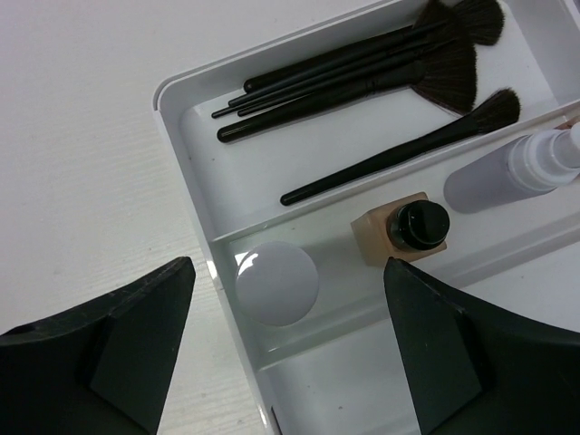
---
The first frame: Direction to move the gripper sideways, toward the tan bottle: right.
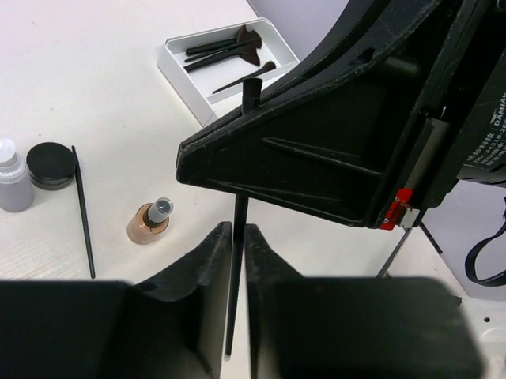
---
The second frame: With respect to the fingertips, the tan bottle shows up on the left side of the frame.
